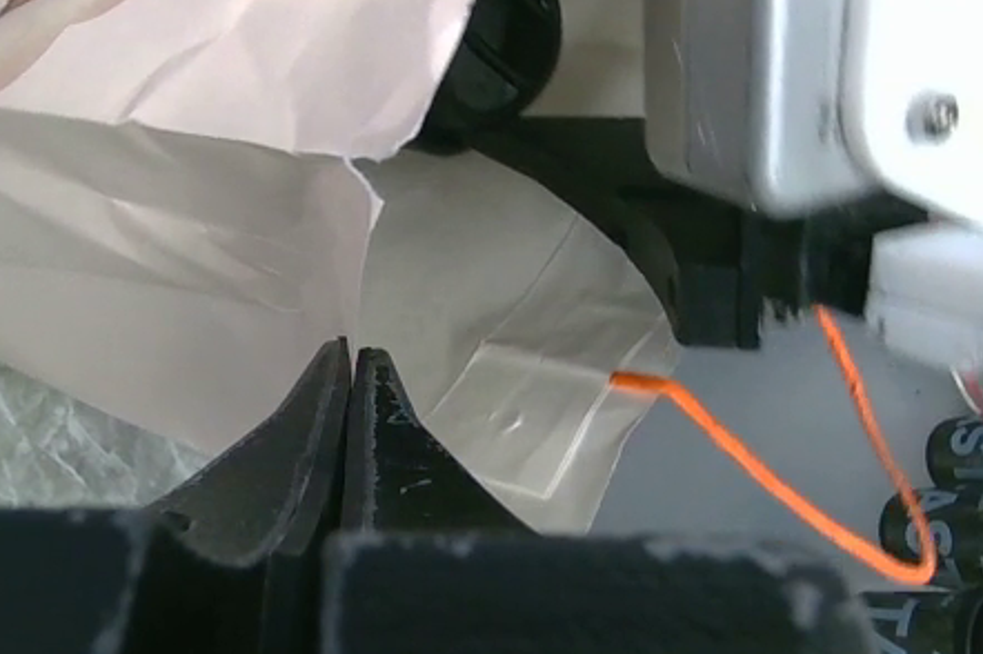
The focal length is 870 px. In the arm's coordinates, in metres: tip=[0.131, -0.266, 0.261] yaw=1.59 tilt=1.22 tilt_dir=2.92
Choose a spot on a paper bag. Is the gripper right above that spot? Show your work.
Paper bag: at (76, 101)
Where the gripper would land: (52, 441)
Gap right in the image ≈ -0.050 m (as if seen from straight overhead; perspective puts the point's pixel right of the landing spot)
Gap up in the image ≈ 0.039 m
Image right, in the arm's axes = (cos(yaw), sin(yaw)) = (cos(1.59), sin(1.59)) = (-0.019, 1.000)
Image up, in the arm's axes = (-sin(yaw), cos(yaw)) = (-1.000, -0.019)
Move = gap right × image right + gap up × image up = -0.050 × (-0.019, 1.000) + 0.039 × (-1.000, -0.019) = (-0.038, -0.051) m
Target = tip + move = (0.131, -0.266) + (-0.038, -0.051) = (0.093, -0.317) m
Distance to move = √((-0.038)² + (-0.051)²) = 0.064 m
Lined up (within 0.02 m)? 0.064 ≥ 0.02, so no
